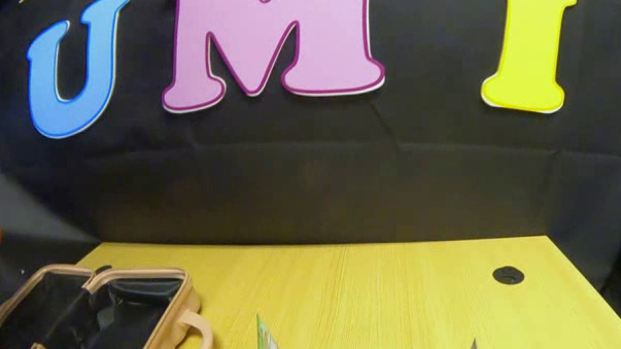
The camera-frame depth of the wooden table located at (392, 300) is 0.439 meters.
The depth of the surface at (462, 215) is 0.553 meters.
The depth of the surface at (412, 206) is 0.560 meters.
